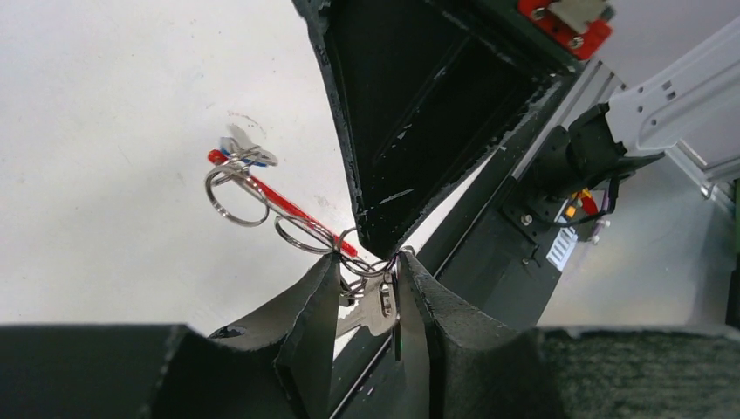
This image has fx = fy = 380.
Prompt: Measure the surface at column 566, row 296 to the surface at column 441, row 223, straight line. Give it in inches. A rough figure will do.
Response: 8 inches

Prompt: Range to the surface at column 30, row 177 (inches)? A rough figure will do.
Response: 12 inches

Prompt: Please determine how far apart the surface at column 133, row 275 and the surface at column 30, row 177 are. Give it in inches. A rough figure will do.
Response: 5 inches

